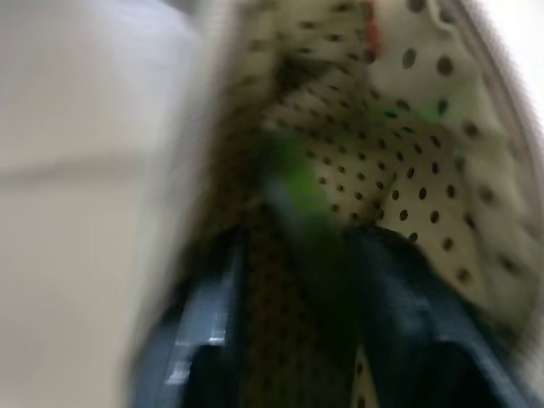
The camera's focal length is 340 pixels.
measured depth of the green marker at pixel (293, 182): 4.9 inches.
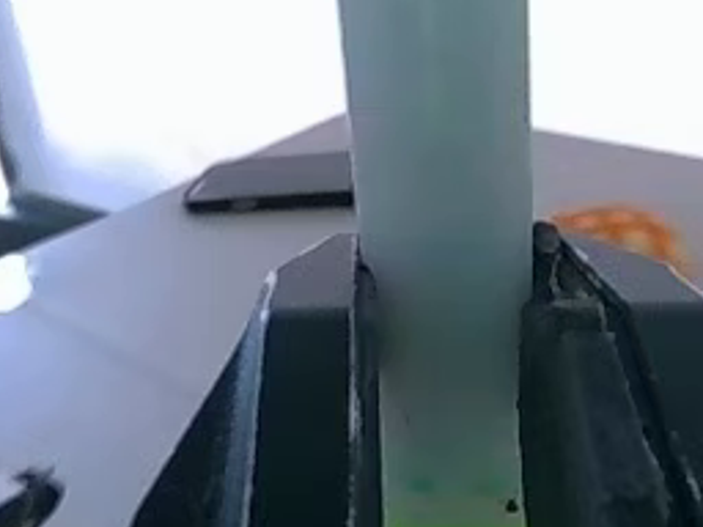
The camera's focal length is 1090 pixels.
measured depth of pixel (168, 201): 32.5 inches.
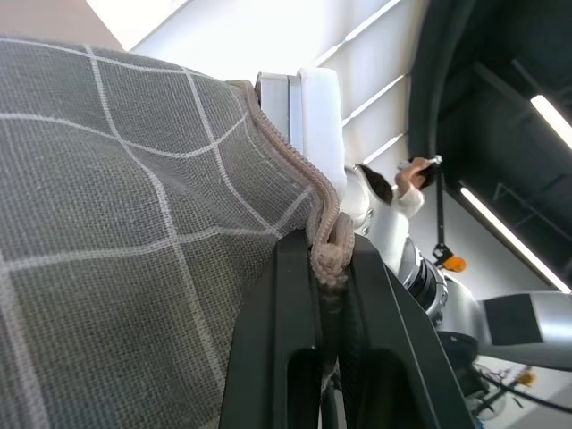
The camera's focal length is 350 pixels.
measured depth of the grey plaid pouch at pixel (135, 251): 3.3 inches.
